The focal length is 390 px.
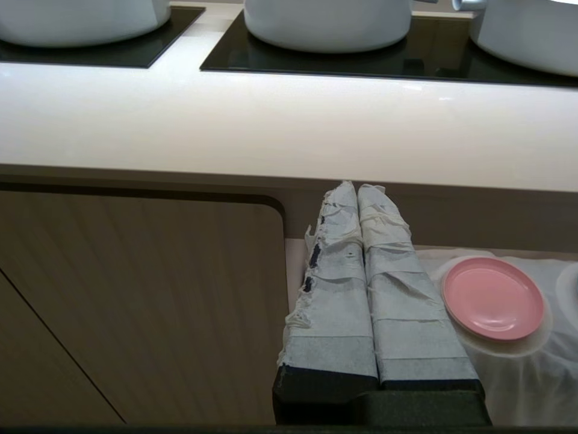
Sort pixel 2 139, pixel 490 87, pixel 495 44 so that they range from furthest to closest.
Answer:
pixel 495 44 > pixel 490 87 > pixel 2 139

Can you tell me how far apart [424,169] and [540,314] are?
52.6cm

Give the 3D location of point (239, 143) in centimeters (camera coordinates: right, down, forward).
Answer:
(-5.8, -8.9, 48.3)

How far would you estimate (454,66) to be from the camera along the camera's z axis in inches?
25.86

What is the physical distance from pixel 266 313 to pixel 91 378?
46.3 cm

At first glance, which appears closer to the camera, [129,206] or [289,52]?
[129,206]

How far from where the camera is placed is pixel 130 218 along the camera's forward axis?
0.495m

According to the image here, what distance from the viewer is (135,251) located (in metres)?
0.535

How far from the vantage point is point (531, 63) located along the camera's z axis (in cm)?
61.4

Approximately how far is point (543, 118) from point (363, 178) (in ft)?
0.992

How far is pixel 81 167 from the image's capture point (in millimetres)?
453

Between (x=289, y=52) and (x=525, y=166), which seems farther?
(x=289, y=52)

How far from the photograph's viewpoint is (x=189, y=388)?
818mm

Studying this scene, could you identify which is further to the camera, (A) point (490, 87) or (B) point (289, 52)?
(B) point (289, 52)

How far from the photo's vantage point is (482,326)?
0.747 meters

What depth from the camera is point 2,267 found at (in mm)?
591

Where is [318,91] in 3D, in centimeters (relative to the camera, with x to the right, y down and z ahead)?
(4.4, -18.7, 58.9)

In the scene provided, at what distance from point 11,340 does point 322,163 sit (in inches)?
26.46

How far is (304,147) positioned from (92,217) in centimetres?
27.3

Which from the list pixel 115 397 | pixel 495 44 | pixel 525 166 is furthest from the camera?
pixel 115 397

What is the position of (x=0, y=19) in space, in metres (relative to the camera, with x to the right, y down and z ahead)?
(-0.474, -0.326, 0.695)

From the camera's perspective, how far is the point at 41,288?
0.617 m

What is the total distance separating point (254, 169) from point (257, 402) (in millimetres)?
600
